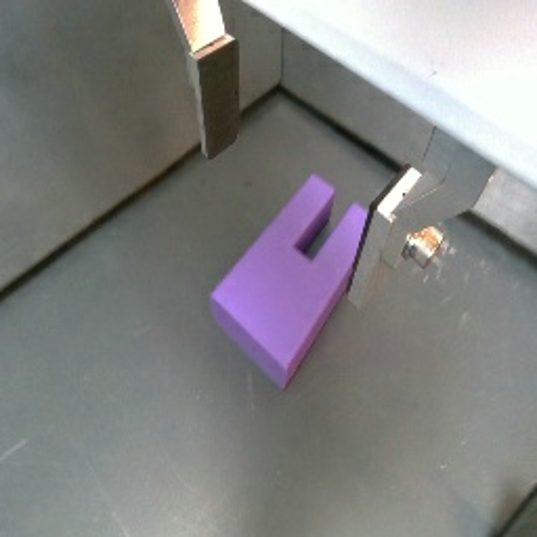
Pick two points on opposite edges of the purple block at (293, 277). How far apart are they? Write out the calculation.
Real size ≈ 5.2 cm
Edges: (252, 248), (332, 305)
Apparent size = √((332 − 252)² + (305 − 248)²) = 98 px
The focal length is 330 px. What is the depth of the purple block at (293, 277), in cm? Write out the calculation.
Distance from the camera = focal length × real size / apparent size = 330 × 5.2 / 98 = 17.5 cm
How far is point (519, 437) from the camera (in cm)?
16.7
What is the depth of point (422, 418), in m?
0.170
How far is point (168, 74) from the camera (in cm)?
24.1
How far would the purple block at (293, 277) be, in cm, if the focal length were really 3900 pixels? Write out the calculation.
Distance from the camera = focal length × real size / apparent size = 3900 × 5.2 / 98 = 206.9 cm
